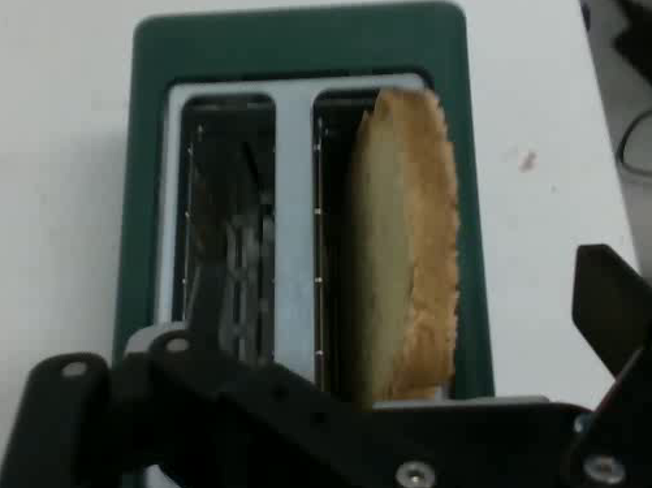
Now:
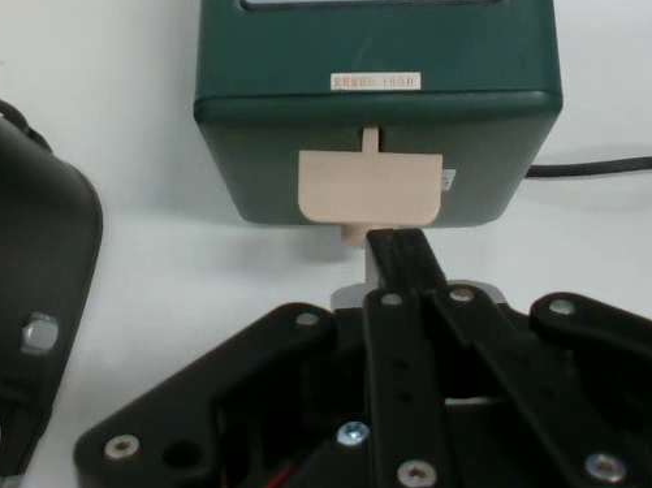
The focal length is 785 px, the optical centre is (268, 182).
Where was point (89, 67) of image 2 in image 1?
[17, 372]
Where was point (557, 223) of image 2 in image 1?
out of view
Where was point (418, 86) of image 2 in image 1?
out of view
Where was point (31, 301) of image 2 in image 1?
out of view
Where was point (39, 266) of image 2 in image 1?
out of view
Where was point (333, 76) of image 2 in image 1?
out of view
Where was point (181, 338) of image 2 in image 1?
out of view
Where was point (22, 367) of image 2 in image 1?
out of view
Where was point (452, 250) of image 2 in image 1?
out of view
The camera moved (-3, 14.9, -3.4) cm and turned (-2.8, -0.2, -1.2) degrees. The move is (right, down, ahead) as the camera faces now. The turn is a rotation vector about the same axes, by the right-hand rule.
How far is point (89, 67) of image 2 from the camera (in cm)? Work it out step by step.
In image 1: (17, 372)
Lens distortion: small
Without the rotation = (17, 372) rotated by (2.8, 0.2, 1.2) degrees = (19, 326)
Disparity in y = 326 - 67 = 259 px
Pixels from centre = 326 - 182 = 144 px
Depth = (focal length * move down - pixels from centre * move ahead) / disparity = (785 * 14.9 - 144 * (-3.4)) / 259 = (11696.5 - (-489.6)) / 259 = 12186.1 / 259 = 47.1 cm
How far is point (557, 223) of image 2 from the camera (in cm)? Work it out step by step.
In image 1: out of view, so can't triangulate
Estimated depth ~ 40.8 cm
